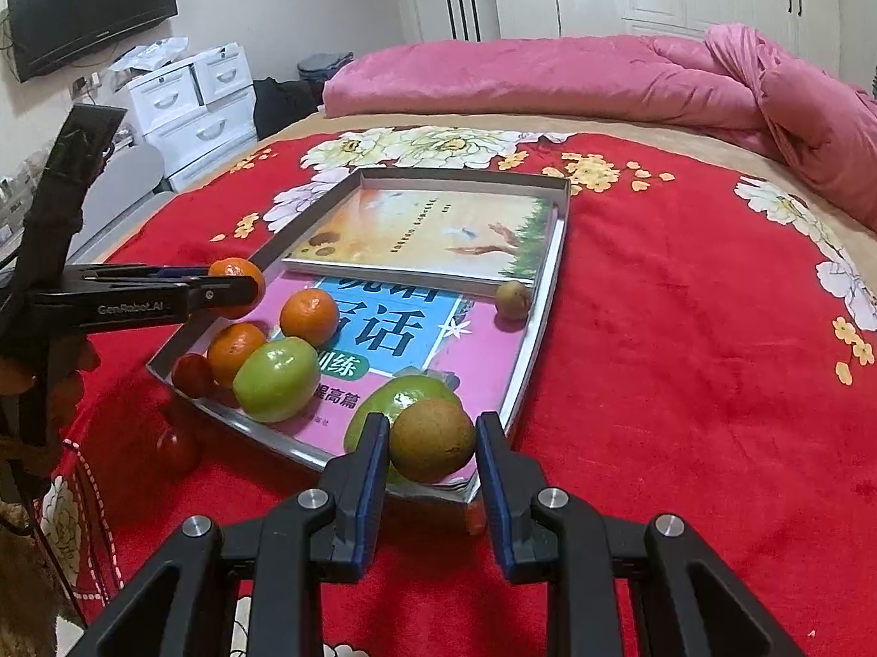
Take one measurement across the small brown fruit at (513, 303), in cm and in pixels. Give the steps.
Physical span ≈ 2.4 cm
Opposite edges: (513, 280), (513, 320)
Span in pixels = 320 - 280 = 40 px
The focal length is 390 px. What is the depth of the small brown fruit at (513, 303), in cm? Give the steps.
Distance = focal length * physical span / span in pixels = 390 * 2.4 / 40 = 23.4 cm
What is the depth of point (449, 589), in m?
0.132
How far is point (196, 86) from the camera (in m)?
1.086
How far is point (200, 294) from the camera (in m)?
0.179
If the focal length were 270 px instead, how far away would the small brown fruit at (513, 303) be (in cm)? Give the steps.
Distance = focal length * physical span / span in pixels = 270 * 2.4 / 40 = 16.2 cm
